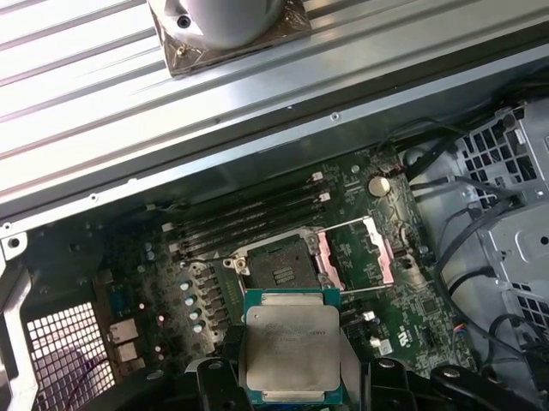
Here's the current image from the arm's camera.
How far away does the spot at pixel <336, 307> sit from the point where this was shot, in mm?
161 millimeters

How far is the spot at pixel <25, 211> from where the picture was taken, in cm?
18.4 centimeters

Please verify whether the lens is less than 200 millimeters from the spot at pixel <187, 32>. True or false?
False

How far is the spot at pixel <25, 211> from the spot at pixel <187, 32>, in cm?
24.3 centimeters

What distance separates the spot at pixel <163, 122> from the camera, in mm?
361 millimeters

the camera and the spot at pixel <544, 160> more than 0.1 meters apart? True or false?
True

